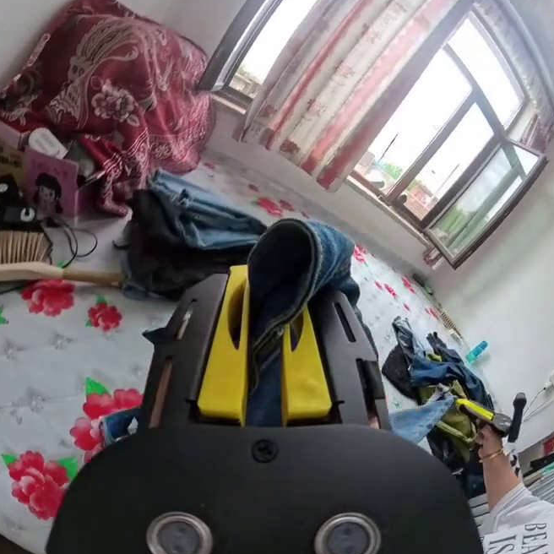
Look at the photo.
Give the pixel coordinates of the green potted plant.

Not visible.

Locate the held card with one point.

No held card in view.

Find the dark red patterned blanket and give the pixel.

(106, 84)

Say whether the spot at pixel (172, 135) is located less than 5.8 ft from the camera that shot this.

Yes.

